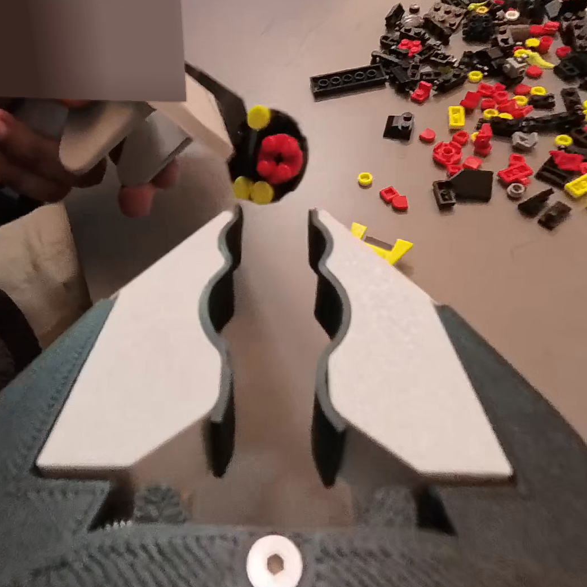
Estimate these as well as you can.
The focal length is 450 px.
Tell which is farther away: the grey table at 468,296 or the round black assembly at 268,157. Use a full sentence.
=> Of the grey table at 468,296 and the round black assembly at 268,157, the more distant from the viewpoint is the grey table.
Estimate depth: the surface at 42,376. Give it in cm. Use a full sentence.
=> From the viewpoint of this photo, the surface at 42,376 is 7.7 cm away.
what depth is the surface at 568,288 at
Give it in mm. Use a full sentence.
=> From where the picture was taken, the surface at 568,288 is about 215 mm away.
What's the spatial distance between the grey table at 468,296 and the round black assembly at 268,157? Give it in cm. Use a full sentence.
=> The real-world distance between the grey table at 468,296 and the round black assembly at 268,157 is approximately 12.5 cm.
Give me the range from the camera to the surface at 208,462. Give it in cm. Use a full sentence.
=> The camera is separated from the surface at 208,462 by 7.6 cm.
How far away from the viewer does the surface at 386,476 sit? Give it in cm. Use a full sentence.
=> The surface at 386,476 has a depth from the camera of 7.1 cm.
